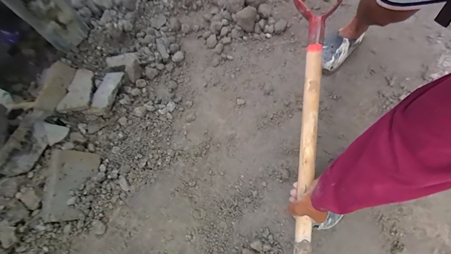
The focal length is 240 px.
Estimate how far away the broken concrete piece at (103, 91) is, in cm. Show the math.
Opposite edges: (115, 72), (96, 115)
Real size ≈ 16.4 cm
Apparent size = √((115 − 96)² + (115 − 72)²) = 47 px
Depth = focal length × real size / apparent size = 240 × 16.4 / 47 = 83.7 cm
